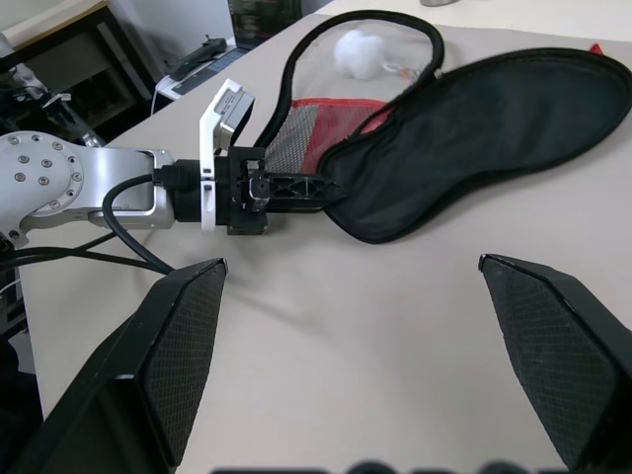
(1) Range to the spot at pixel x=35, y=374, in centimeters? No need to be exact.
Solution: 33cm
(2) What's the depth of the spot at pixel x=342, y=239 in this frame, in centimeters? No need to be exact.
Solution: 31cm
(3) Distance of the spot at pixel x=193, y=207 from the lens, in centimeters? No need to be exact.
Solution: 30cm
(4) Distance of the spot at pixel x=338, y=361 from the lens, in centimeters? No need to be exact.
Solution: 24cm
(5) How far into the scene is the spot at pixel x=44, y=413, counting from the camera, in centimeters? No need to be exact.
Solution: 29cm
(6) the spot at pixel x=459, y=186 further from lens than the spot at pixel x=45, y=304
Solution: no
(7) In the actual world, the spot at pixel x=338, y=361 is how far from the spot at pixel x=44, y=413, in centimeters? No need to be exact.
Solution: 24cm
